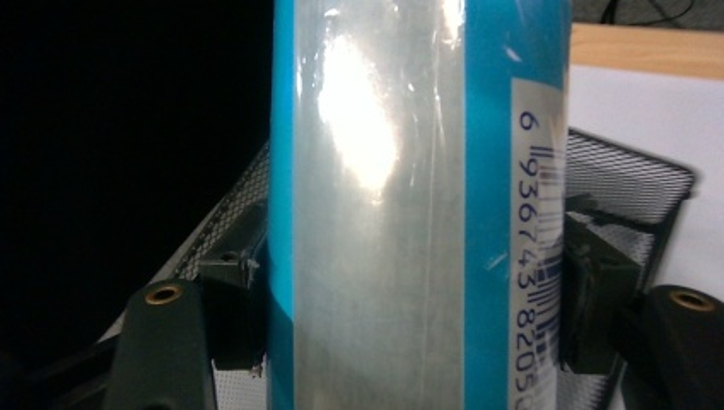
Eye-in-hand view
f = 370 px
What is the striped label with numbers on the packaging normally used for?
Scanning to identify a product

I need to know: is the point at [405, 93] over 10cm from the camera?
no

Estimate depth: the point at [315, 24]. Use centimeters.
The point at [315, 24] appears at a camera distance of 6.3cm.

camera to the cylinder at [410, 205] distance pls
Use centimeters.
The cylinder at [410, 205] appears at a camera distance of 6.1cm.

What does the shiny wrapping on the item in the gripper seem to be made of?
Clear and blue plastic

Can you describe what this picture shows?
A dark gripper holds a cylindrical item in shiny blue and clear packaging with a barcode, above a black mesh container beside a white surface.

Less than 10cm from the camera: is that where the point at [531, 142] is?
yes

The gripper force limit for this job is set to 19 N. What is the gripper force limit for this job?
The gripper force limit is 19 N.

